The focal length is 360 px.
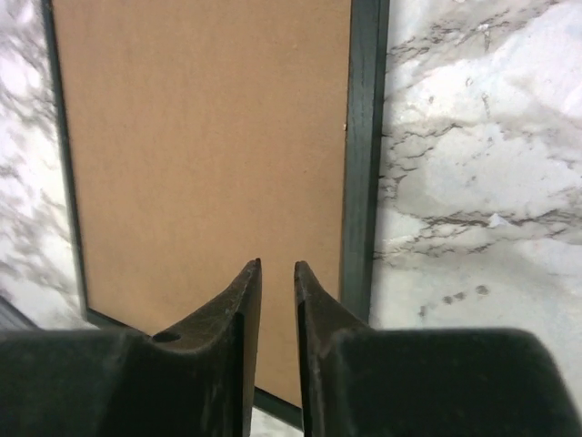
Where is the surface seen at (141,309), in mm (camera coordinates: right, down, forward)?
(-152, 89, 353)

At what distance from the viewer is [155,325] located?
0.345 m

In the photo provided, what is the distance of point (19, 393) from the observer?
3.1 cm

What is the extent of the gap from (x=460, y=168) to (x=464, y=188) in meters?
0.010

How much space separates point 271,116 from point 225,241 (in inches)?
3.95

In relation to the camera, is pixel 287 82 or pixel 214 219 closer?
pixel 287 82

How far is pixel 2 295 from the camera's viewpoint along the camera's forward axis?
0.592m

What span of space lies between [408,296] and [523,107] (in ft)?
0.373

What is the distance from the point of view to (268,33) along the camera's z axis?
8.46 inches

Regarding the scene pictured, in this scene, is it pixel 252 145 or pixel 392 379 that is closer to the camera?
pixel 392 379

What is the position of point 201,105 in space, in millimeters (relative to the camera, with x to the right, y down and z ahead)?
(-67, -83, 256)

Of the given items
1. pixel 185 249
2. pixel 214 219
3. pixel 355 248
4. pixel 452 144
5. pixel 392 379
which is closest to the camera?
pixel 392 379

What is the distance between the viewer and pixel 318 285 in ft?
0.368

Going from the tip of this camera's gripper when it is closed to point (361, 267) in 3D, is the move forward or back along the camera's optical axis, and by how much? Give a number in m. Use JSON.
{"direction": "forward", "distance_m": 0.063}

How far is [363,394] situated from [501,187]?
0.573 feet

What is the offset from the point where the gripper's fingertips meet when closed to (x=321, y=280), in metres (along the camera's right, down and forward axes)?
(0.024, 0.019, 0.080)

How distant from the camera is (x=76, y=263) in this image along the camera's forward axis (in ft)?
1.347

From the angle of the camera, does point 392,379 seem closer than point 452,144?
Yes

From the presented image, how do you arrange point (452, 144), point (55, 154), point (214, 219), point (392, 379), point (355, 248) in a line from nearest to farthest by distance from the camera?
1. point (392, 379)
2. point (452, 144)
3. point (355, 248)
4. point (214, 219)
5. point (55, 154)

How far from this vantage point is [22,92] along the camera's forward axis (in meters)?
0.418

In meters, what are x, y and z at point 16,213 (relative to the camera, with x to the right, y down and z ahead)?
(-0.390, -0.011, 0.496)

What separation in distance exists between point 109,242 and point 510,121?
0.358 meters

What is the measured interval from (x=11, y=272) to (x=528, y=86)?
0.689 m

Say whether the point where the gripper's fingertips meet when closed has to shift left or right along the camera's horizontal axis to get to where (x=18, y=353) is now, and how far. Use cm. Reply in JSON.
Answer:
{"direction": "left", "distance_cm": 2.0}

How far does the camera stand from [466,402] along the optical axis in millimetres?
30

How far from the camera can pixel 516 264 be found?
0.577ft

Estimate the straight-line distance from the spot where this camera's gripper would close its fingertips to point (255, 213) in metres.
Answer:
0.103
